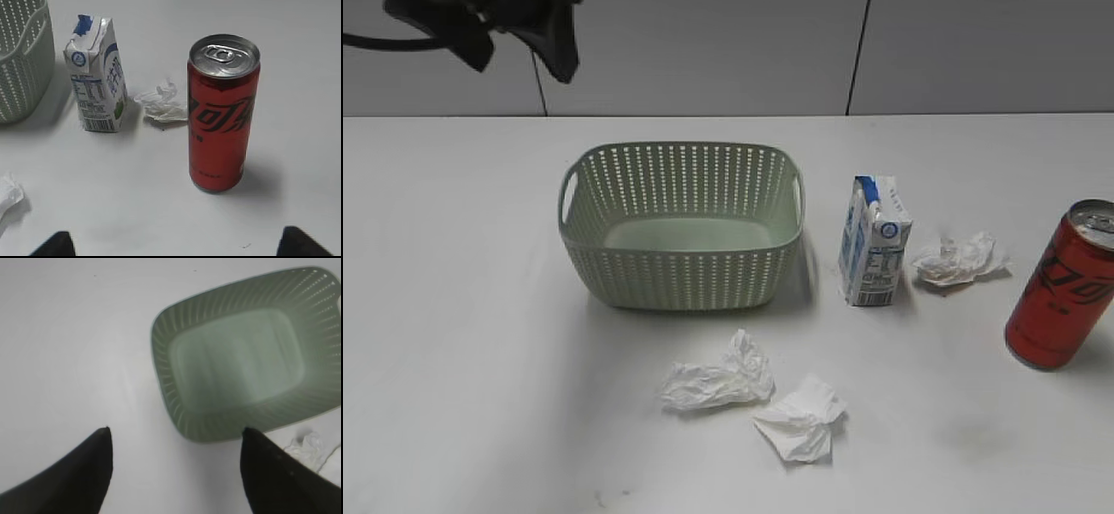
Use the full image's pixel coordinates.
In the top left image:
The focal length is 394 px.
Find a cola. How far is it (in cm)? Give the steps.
Pixel: (222, 112)
Edges: (187, 113), (252, 113)
Apparent size = 252 - 187 = 65 px
Actual size: about 5.5 cm
Depth = focal length * actual size / apparent size = 394 * 5.5 / 65 = 33.3 cm
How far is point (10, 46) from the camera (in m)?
0.55
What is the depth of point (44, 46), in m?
0.46
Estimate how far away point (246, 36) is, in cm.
56.4
